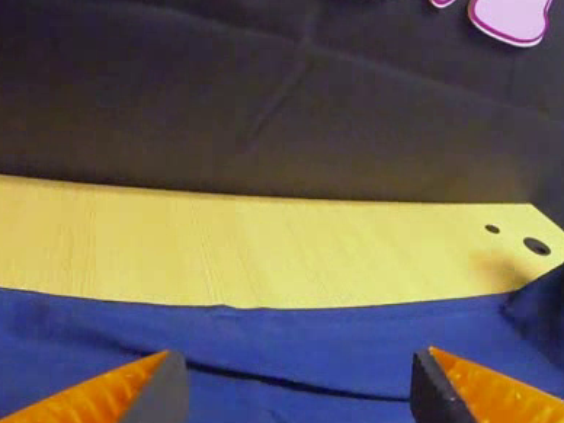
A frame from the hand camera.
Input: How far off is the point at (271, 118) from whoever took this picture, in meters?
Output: around 0.478 m
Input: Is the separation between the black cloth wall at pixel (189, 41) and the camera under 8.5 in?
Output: no
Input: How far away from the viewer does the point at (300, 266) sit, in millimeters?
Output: around 507 mm
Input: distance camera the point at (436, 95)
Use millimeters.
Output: around 513 mm
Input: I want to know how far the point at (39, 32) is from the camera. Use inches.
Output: around 12.8 in
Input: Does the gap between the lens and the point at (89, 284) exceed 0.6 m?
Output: no
